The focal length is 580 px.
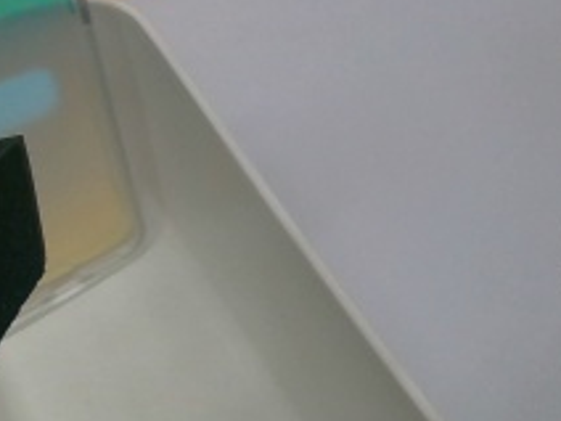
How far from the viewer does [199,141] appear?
172 millimetres

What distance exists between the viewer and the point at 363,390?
5.90 inches

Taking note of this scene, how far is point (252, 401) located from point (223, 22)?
19.9 centimetres

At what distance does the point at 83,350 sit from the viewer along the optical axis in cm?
21.4

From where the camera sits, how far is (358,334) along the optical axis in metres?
0.14

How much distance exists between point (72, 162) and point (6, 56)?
46 mm

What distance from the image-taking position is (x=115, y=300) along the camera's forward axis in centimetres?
22.4

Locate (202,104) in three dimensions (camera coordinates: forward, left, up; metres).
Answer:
(0.162, 0.022, 0.030)

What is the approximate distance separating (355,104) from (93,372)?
7.00 inches

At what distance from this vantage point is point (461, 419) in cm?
22.3

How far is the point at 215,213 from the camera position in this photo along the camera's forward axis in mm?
189

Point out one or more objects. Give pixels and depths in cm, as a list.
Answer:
- long white bin (265, 223): 15.6 cm

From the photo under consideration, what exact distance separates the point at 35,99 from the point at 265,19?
165 mm

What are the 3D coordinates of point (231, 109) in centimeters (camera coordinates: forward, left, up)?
(28.2, 2.4, 4.9)

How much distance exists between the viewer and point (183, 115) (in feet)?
0.57

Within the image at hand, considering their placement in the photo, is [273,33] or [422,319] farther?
[273,33]

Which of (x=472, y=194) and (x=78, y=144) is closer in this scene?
(x=78, y=144)

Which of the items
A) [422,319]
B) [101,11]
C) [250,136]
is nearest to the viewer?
[101,11]
